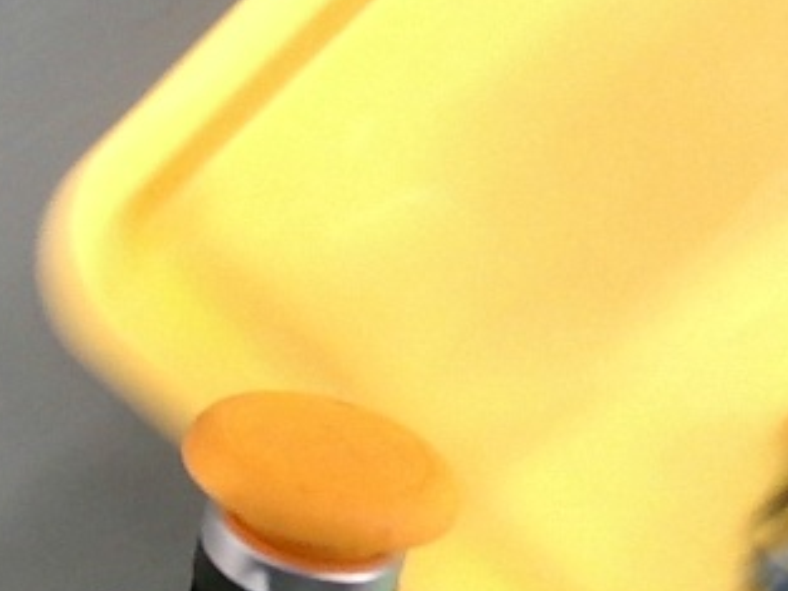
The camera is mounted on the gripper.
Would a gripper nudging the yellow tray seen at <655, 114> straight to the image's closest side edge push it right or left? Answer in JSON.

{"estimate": "right"}

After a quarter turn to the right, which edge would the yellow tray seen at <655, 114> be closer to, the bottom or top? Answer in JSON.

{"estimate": "bottom"}

